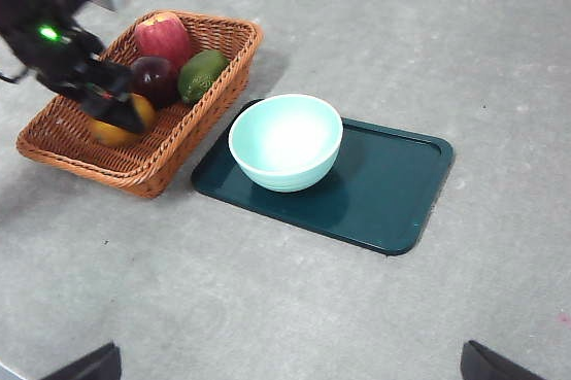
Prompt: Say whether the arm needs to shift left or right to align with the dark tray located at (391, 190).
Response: Right.

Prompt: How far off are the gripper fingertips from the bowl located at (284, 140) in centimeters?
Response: 43.0 cm.

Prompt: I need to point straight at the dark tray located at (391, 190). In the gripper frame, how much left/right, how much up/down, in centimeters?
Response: 10.6 cm to the right; 5.1 cm down.

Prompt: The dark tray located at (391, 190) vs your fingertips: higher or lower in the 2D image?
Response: Higher.

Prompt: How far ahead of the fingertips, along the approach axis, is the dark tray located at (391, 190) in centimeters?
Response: 37.6 cm.

